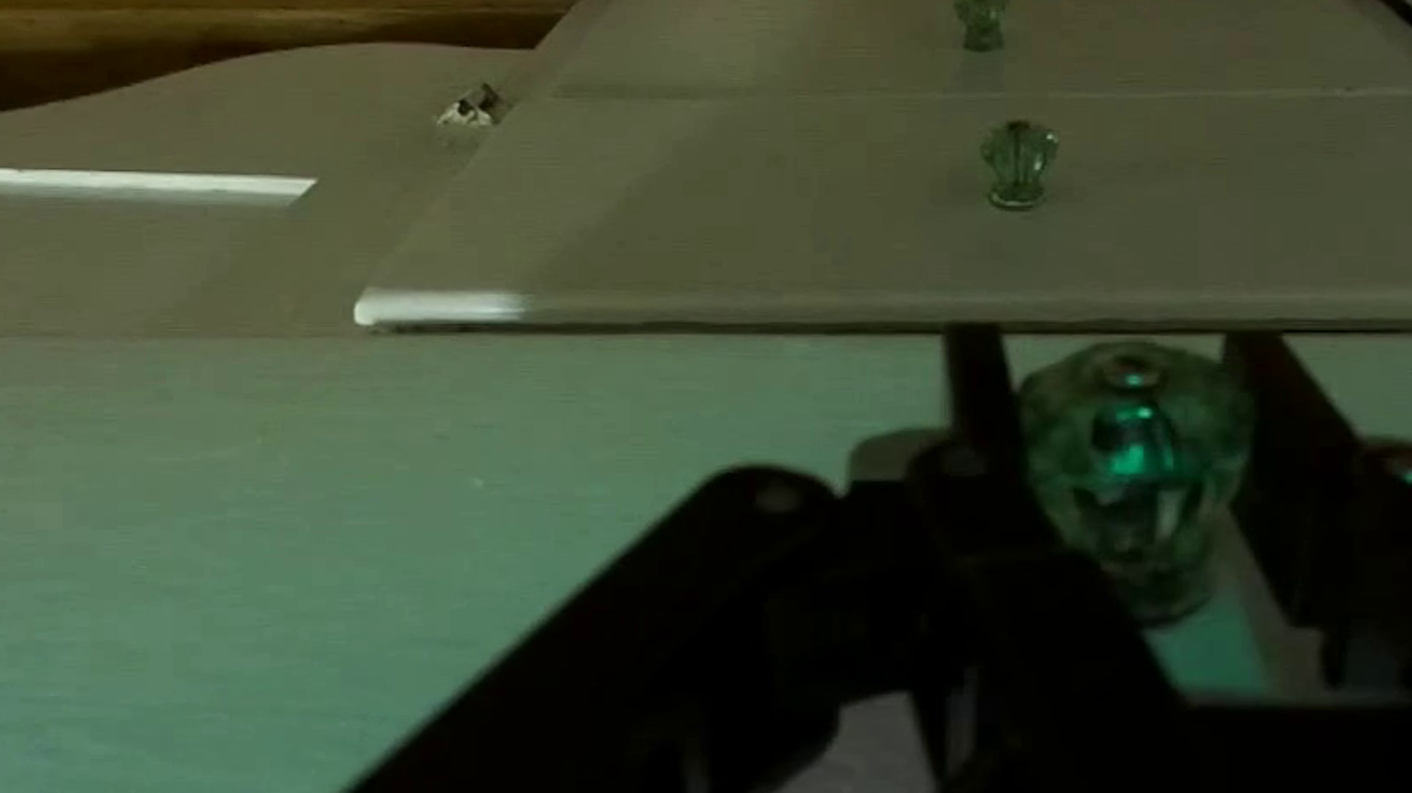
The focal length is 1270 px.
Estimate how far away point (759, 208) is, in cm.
50.1
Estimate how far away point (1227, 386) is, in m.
0.16
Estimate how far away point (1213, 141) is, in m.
0.56
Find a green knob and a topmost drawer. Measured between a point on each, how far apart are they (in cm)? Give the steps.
Green knob: at (1024, 142), depth ≈ 48.3 cm
Topmost drawer: at (1116, 30), depth ≈ 70.9 cm
Difference in the image plane ≈ 11.6 cm
Depth difference = 70.9 − 48.3 = 22.6 cm
Distance = √(difference in the image plane² + depth difference²) = √(11.6² + 22.6²) = 25.4 cm
